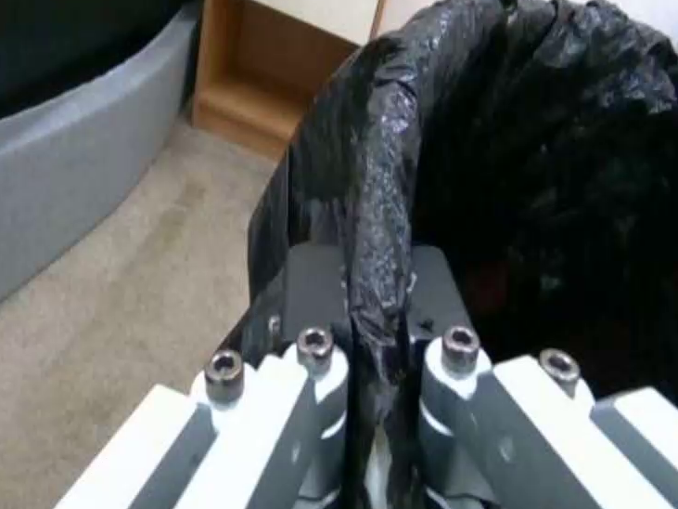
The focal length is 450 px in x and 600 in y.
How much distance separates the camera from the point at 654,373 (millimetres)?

Approx. 216 millimetres

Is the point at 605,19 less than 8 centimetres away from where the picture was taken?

No

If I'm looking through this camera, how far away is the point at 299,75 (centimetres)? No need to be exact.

Approx. 137 centimetres

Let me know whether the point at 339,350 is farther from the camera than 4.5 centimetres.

Yes

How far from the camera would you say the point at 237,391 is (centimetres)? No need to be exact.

Approx. 8 centimetres

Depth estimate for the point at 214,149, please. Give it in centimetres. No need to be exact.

Approx. 110 centimetres

